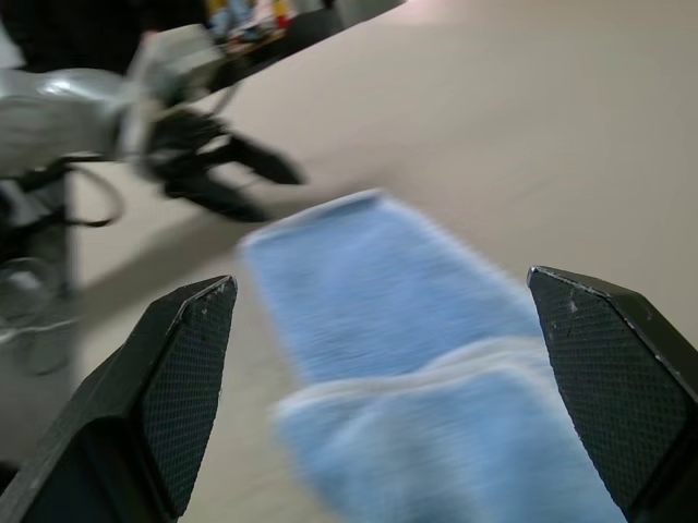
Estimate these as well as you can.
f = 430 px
Now determine: pixel (299, 463) or pixel (494, 296), which is farther from the camera?
Answer:
pixel (494, 296)
Using depth, how far is pixel (546, 315) from pixel (442, 481) (m)?
Answer:
0.082
Given pixel (123, 351) and pixel (546, 315), return the one closer to the camera.
Answer:
pixel (123, 351)
Distance from pixel (301, 260) to pixel (625, 405) (m)?
Answer:
0.220
How far does the camera sit from pixel (442, 481) (m)?
Answer:
0.146
Is it pixel (301, 260) or pixel (625, 405) that's closer to the camera?
Answer:
pixel (625, 405)
What is the direct line distance between pixel (494, 296) and pixel (123, 351) (m)?
Answer:
0.171
